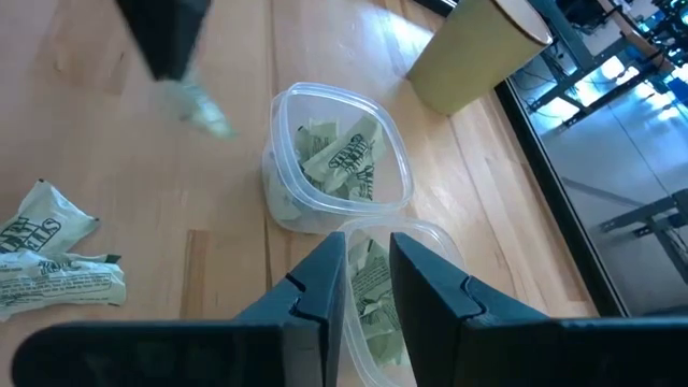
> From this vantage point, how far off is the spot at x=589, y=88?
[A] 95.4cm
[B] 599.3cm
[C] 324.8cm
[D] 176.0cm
C
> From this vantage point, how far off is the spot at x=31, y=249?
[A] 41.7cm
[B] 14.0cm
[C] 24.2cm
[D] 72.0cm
B
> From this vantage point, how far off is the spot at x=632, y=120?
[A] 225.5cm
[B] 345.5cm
B
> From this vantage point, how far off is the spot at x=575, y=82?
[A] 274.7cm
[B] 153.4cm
A
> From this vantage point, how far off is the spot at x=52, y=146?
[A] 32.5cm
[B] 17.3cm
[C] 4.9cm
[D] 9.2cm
B
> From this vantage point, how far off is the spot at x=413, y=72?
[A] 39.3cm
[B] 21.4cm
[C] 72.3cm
A
